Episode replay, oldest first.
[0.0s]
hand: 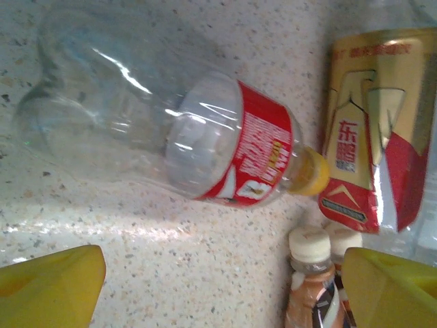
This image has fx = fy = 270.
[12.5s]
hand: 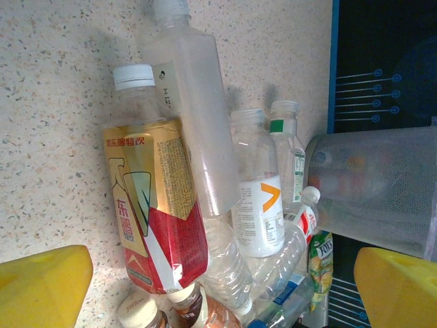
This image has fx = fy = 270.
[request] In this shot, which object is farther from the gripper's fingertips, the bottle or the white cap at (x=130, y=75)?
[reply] bottle
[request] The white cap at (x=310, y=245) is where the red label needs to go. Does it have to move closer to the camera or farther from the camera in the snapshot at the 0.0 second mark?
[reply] farther
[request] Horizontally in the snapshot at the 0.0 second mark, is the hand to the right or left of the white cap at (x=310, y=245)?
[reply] left
